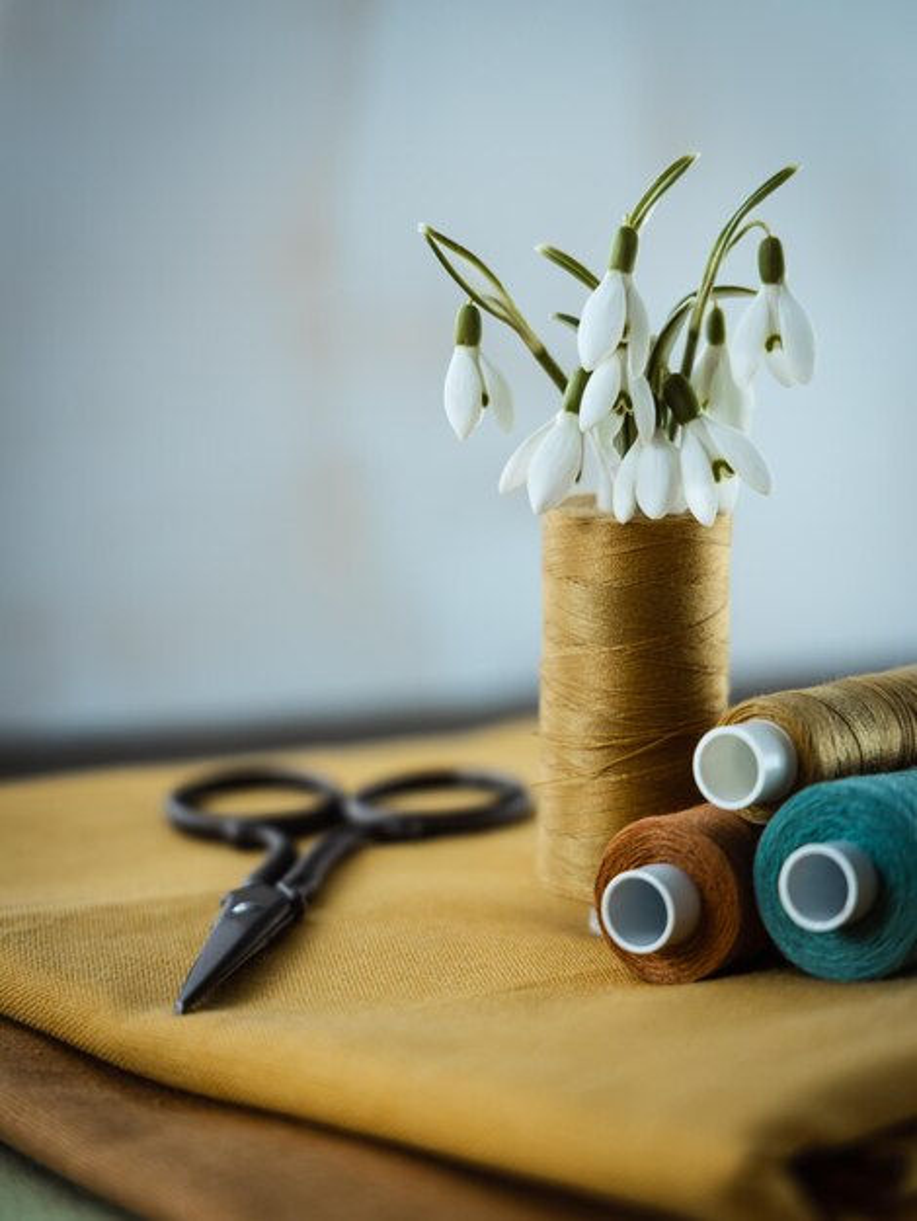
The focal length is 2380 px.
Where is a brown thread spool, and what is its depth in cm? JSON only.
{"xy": [625, 677], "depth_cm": 35.2}
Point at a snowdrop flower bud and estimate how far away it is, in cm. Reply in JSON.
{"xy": [711, 453], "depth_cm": 34.1}
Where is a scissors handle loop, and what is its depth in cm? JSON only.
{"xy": [436, 818], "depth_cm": 41.4}
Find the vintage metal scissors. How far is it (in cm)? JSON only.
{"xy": [315, 865], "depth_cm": 38.2}
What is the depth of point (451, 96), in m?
0.553
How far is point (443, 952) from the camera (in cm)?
34.2
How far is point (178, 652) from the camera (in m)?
0.534
